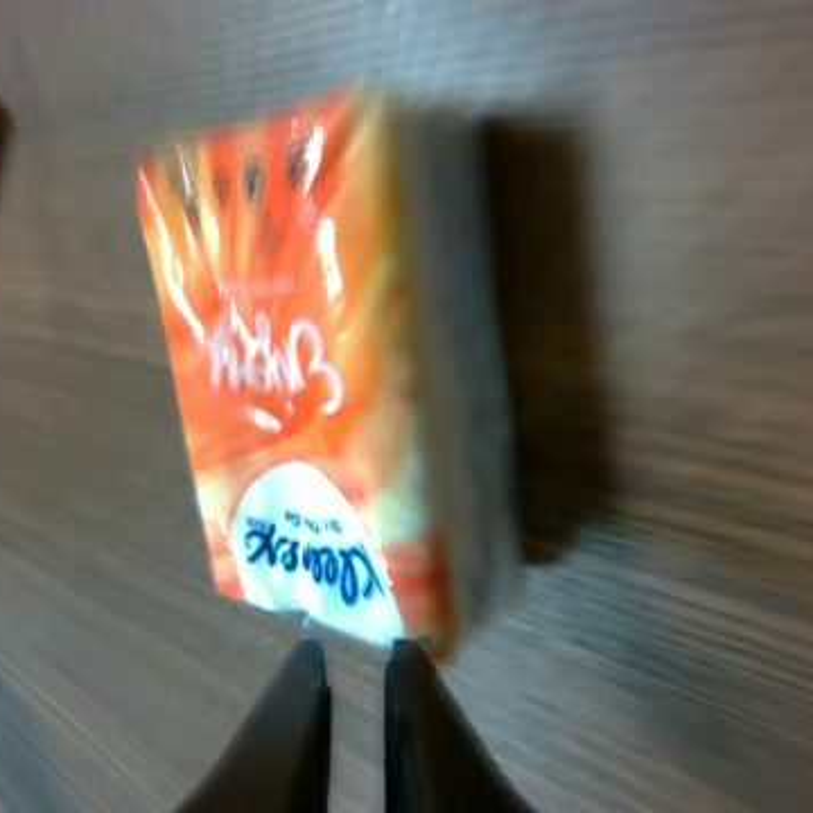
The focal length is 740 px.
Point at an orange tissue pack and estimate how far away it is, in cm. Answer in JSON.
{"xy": [310, 206], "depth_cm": 8.8}
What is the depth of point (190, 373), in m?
0.111
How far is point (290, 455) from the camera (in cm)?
10.0
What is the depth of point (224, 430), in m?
0.108
